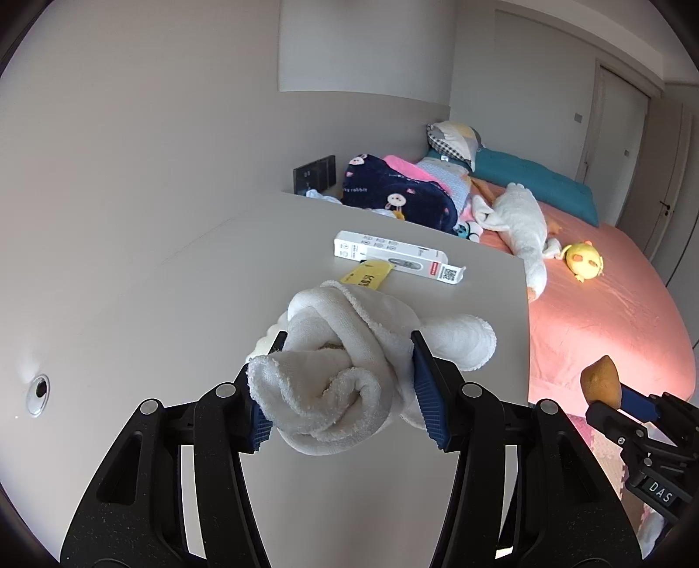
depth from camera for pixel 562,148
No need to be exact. 1.92 meters
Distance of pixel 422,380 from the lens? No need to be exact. 0.09 meters
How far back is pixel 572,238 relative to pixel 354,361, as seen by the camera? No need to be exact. 0.96 meters
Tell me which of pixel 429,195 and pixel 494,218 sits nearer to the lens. pixel 429,195
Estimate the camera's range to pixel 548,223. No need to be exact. 1.11 meters
